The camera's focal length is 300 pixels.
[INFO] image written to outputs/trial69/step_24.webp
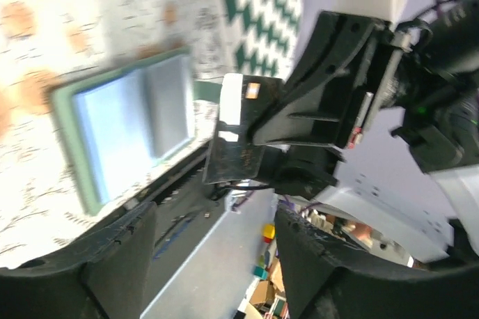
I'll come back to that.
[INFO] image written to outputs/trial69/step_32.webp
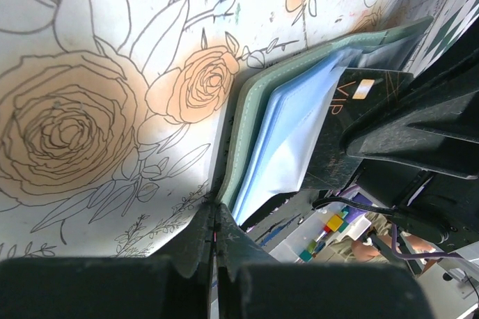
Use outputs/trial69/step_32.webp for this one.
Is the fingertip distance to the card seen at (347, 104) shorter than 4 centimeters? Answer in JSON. {"answer": false}
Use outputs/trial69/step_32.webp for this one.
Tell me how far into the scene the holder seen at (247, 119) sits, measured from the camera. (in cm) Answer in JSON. {"answer_cm": 11.2}
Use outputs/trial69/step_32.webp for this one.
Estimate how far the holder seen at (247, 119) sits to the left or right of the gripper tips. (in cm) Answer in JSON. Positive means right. {"right_cm": 1.3}
